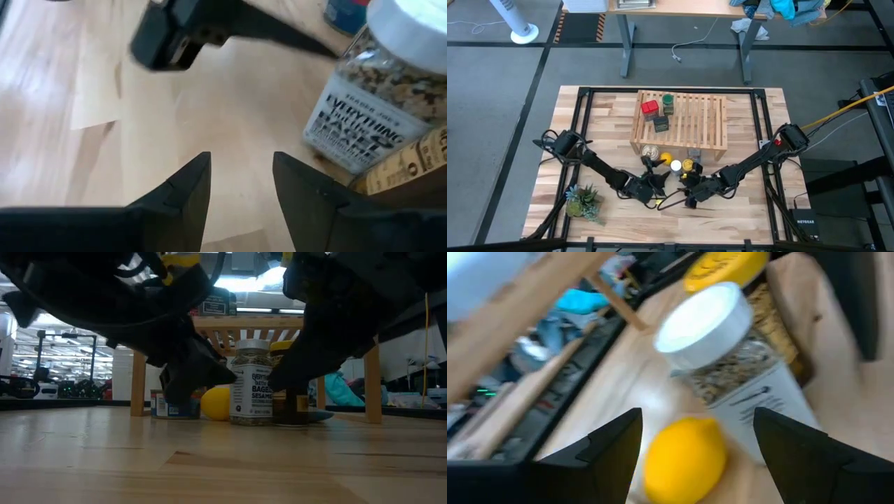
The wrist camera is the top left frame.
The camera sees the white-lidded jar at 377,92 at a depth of 9.0cm.
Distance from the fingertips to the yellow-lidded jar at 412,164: 7.0cm.
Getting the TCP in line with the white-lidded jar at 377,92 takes 5.2cm right and 3.7cm up.
